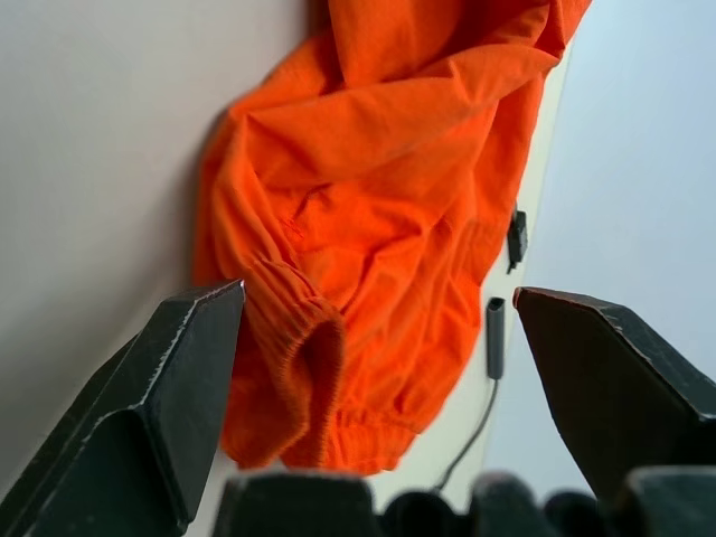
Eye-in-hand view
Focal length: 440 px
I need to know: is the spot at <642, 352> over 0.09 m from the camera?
no
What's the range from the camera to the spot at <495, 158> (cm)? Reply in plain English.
The spot at <495, 158> lies at roughly 26.6 cm from the camera.
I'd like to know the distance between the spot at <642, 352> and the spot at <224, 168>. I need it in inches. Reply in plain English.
Taking depth into account, the spot at <642, 352> and the spot at <224, 168> are 3.9 in apart.
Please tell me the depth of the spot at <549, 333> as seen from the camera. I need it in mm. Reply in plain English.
The spot at <549, 333> sits 90 mm from the camera.
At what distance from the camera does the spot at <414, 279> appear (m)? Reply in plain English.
The spot at <414, 279> has a depth from the camera of 0.203 m.
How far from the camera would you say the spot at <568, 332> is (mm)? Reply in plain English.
The camera is separated from the spot at <568, 332> by 82 mm.
